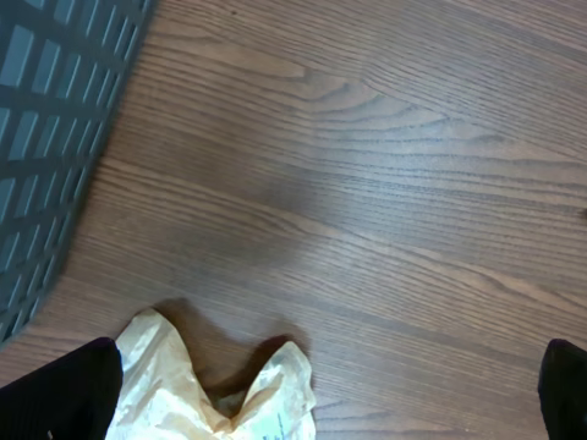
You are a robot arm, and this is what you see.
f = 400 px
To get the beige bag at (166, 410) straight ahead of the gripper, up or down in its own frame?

down

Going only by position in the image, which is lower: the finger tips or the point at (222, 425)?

the point at (222, 425)

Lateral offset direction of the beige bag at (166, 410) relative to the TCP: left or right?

left

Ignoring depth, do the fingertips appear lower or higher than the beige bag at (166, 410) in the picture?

higher

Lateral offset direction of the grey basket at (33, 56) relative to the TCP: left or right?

left

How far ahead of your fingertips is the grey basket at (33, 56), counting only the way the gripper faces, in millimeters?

128 mm

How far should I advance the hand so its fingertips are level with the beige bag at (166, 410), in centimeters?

14.2 cm

